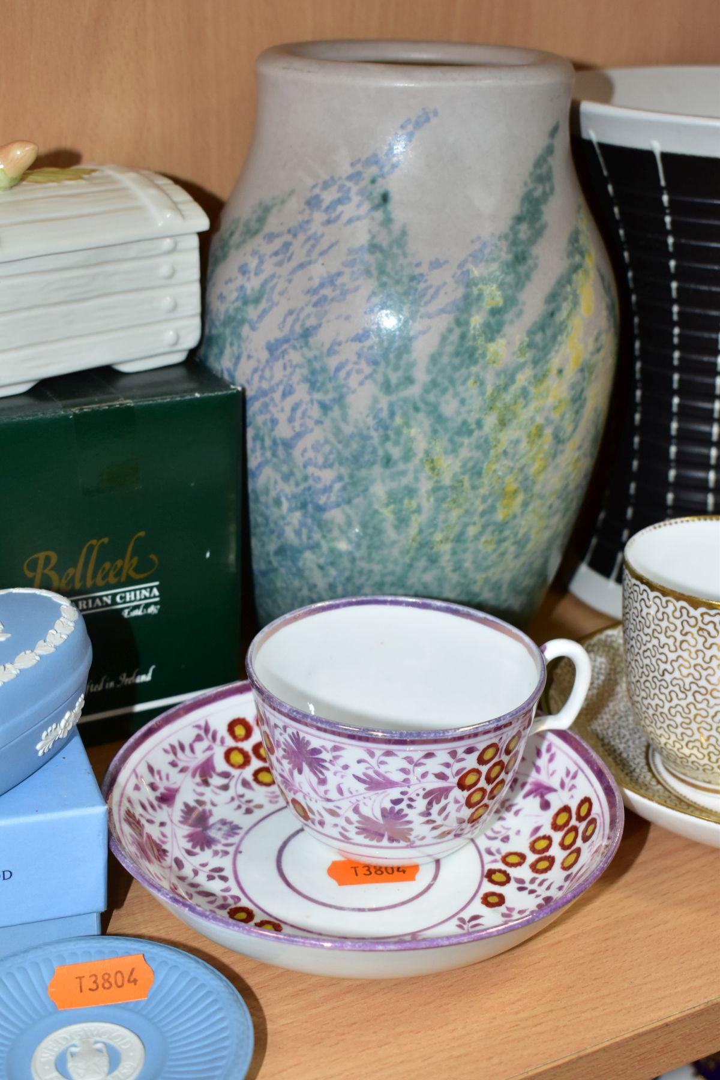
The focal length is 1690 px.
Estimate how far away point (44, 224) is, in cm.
49.2
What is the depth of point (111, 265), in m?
0.509
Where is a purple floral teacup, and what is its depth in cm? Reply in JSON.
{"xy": [398, 719], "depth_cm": 52.2}
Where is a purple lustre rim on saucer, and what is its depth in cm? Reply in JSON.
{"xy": [340, 941], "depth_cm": 42.7}
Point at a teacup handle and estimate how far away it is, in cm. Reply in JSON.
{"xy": [576, 686], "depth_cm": 49.3}
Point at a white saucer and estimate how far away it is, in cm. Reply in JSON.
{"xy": [294, 881], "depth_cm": 47.6}
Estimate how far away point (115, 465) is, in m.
0.510
